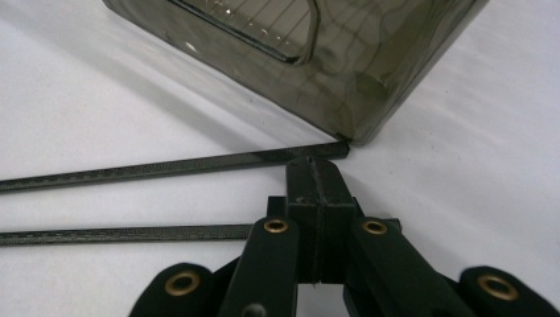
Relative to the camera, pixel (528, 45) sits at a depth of 0.15 m.
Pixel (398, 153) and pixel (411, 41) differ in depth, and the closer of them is pixel (411, 41).
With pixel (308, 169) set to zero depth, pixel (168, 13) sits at 0.03 m.
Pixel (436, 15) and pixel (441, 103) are 0.08 m apart.
